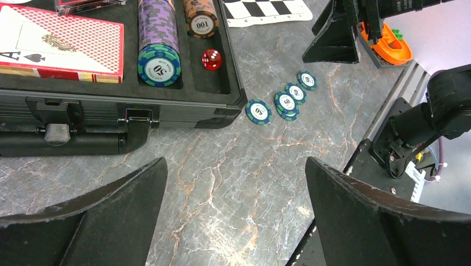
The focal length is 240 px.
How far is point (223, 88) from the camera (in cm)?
27.2
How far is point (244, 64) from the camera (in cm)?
36.9
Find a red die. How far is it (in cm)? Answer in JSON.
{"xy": [211, 59], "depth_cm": 27.5}
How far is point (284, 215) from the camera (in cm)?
28.7
